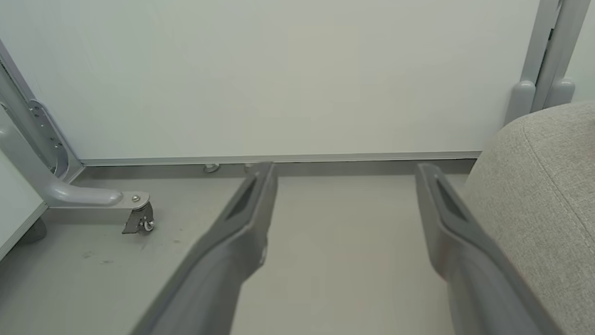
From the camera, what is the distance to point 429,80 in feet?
1.995

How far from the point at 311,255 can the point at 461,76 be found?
1.402 feet

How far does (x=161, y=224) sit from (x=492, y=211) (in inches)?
25.89

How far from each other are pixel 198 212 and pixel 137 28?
1.264 feet

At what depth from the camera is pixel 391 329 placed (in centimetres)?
53.3

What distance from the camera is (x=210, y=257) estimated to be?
0.081 m

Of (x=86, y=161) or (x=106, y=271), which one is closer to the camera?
(x=106, y=271)

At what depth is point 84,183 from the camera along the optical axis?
929 mm

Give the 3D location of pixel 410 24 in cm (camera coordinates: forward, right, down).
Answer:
(55.2, 18.8, -23.8)

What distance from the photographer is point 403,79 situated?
616 mm

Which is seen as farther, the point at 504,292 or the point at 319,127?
the point at 319,127

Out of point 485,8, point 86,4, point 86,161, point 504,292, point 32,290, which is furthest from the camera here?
point 86,161

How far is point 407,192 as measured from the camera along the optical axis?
74.0 cm

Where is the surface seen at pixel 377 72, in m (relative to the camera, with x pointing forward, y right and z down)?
(0.615, 0.146, -0.172)

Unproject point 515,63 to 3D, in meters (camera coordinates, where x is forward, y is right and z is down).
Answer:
(0.564, 0.382, -0.181)

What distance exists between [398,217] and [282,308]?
0.915ft

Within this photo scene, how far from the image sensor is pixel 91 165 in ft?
2.866

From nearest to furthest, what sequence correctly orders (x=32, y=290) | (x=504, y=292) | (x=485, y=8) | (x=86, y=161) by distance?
(x=504, y=292)
(x=485, y=8)
(x=32, y=290)
(x=86, y=161)

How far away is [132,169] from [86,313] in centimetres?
39.3

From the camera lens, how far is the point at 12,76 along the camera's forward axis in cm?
71.4

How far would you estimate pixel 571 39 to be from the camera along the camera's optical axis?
52.2 cm

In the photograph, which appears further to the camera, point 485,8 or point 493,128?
point 493,128

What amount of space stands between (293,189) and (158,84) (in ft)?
1.154
